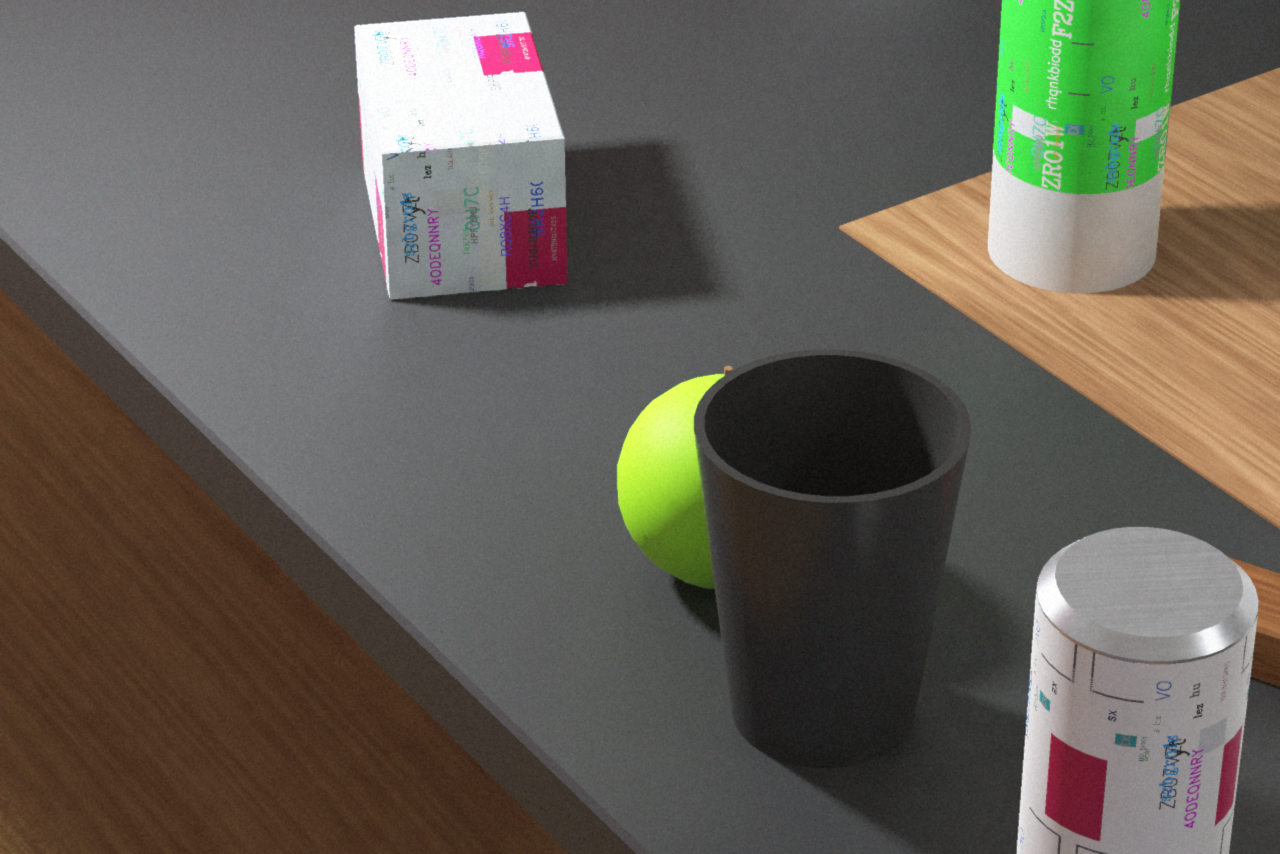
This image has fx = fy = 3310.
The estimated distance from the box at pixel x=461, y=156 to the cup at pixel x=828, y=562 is 29cm.
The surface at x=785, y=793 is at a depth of 94cm.
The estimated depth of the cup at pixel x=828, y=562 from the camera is 90cm.
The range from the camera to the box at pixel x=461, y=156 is 114cm.
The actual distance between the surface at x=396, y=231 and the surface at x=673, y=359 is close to 11cm.
